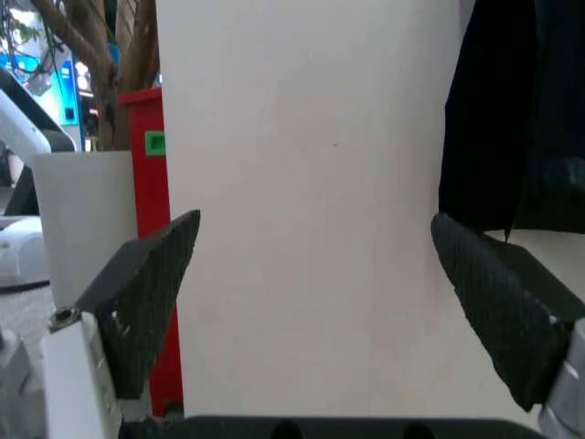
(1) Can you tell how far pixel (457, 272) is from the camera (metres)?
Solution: about 0.108 metres
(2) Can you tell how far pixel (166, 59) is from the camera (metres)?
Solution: about 0.453 metres
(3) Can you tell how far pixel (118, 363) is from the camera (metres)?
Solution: about 0.073 metres
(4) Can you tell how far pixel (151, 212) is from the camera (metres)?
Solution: about 0.652 metres
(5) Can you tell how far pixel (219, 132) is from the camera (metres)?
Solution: about 0.458 metres
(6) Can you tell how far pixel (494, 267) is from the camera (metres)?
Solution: about 0.090 metres
